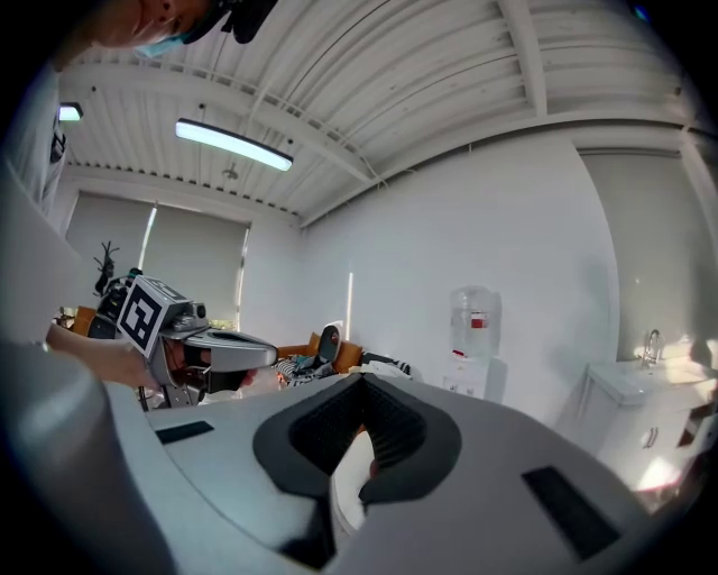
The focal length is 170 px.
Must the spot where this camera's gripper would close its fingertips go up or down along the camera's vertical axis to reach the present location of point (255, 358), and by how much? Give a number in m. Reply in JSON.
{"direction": "down", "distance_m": 0.022}

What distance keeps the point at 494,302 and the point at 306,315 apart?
2.58 meters

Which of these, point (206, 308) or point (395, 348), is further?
point (206, 308)

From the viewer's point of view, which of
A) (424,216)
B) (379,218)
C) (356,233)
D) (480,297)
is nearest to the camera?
(480,297)

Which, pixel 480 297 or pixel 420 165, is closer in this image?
pixel 480 297

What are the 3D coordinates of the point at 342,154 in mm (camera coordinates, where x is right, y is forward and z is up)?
(-218, 1506, 1427)

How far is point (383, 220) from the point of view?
6.167 ft

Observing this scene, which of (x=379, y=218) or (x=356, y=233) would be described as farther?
(x=356, y=233)

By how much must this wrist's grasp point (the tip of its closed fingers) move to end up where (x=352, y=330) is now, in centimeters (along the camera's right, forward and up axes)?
(-11.9, 188.8, -45.4)

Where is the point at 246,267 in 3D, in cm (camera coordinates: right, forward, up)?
(-192.9, 244.3, 34.6)

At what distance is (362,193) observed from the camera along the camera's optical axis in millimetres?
2180

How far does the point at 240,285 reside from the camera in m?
2.40

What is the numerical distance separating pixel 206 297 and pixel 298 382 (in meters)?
2.06

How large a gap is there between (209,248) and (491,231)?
11.921ft

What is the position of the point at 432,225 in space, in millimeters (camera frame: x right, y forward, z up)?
(648, 1458, 596)

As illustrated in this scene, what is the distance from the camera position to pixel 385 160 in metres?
1.69

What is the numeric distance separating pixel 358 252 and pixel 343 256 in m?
0.28

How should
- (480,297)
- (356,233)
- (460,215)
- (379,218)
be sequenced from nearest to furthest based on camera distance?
(480,297) < (460,215) < (379,218) < (356,233)

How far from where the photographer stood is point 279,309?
9.091ft

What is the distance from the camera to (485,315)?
90.7 cm

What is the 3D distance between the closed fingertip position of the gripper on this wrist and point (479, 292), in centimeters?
112.0

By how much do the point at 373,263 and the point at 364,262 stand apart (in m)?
0.14

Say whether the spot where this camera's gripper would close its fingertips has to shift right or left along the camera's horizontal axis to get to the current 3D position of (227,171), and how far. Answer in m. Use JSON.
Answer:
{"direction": "left", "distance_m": 1.446}

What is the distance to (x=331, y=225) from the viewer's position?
257.9 cm

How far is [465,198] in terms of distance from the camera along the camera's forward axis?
4.119 ft

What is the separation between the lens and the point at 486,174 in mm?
1117

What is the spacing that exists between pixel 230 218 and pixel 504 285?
371.8 centimetres
